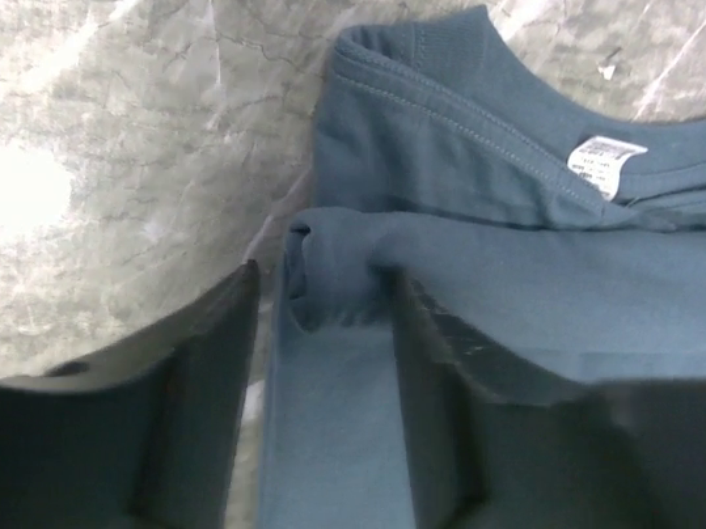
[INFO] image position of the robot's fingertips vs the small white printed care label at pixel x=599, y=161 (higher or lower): lower
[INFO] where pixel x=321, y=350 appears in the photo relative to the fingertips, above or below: below
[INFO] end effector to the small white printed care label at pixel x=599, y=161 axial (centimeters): 6.5
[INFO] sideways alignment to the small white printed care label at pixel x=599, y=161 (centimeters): right by 10.5
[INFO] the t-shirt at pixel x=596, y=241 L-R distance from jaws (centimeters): right by 10.3
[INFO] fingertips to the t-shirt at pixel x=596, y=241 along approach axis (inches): 1.5
